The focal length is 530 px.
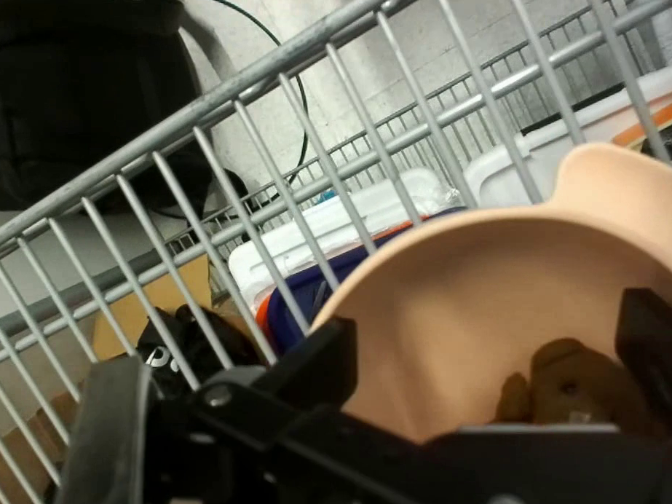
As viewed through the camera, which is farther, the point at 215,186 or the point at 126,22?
the point at 215,186

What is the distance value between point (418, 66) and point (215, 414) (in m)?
0.831

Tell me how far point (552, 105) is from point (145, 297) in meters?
0.669

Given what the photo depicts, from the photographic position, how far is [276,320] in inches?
25.39

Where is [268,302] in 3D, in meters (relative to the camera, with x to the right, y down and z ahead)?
(-0.082, 0.062, 0.661)

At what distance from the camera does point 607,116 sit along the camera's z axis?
51.9 centimetres

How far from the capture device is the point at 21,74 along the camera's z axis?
2.066 feet

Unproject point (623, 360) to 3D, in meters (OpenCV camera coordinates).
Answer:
(0.085, 0.032, 0.152)

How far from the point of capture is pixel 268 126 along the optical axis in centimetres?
95.1

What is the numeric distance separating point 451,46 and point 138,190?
1.716ft

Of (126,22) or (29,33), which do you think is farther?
(126,22)

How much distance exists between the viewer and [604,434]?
0.299 ft

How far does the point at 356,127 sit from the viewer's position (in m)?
0.906

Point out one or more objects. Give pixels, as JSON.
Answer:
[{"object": "wire shelf", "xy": [382, 116]}]

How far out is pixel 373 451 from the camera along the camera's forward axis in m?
0.083

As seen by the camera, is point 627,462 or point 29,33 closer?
point 627,462

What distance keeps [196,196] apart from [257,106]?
0.190m

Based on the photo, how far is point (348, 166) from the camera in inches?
7.73
